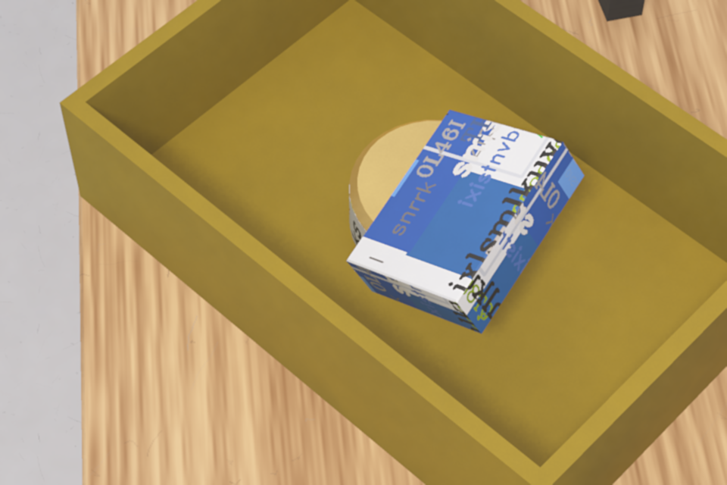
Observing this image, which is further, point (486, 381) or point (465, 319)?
point (486, 381)

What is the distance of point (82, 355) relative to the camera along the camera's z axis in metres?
0.853

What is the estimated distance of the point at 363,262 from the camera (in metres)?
0.810

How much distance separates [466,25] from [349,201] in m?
0.119

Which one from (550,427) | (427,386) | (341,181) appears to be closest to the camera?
(427,386)

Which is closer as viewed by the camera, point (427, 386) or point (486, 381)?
point (427, 386)

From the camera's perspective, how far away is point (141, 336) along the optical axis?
859mm

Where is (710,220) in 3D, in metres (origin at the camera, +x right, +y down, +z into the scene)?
(0.169, -0.011, 0.866)

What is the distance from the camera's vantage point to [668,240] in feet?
2.909

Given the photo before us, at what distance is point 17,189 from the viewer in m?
1.745

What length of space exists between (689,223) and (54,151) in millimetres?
1011

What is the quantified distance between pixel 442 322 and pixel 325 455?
9.0cm

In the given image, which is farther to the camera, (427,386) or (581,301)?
(581,301)

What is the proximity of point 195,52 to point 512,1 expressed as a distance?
16.0cm

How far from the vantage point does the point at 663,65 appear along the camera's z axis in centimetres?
95.6

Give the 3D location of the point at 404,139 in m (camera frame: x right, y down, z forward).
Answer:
(0.020, -0.051, 0.879)

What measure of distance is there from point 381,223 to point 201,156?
0.457 ft

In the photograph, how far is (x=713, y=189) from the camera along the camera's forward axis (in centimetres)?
84.9

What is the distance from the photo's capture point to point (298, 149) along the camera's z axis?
36.21 inches

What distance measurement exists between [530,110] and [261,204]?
14.8cm

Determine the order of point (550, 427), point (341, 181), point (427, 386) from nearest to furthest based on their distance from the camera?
point (427, 386)
point (550, 427)
point (341, 181)

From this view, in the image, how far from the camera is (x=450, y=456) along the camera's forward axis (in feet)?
2.532

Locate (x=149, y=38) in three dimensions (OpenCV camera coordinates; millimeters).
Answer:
(-104, -100, 868)
